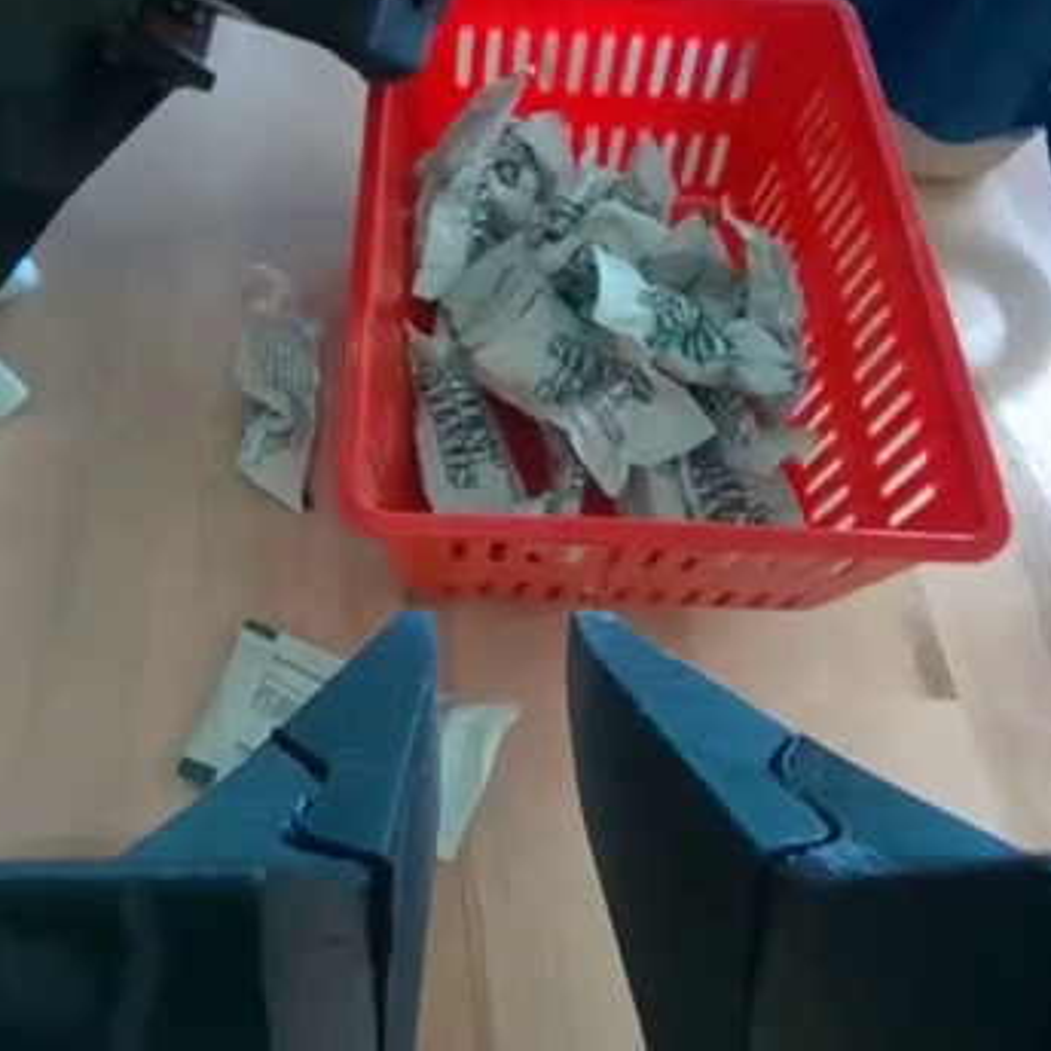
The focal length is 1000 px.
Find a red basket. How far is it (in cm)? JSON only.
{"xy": [725, 71], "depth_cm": 25.8}
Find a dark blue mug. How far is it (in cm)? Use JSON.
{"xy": [1009, 32], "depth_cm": 27.6}
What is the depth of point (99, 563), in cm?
20.1
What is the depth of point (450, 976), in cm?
17.7
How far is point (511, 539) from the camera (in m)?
0.170
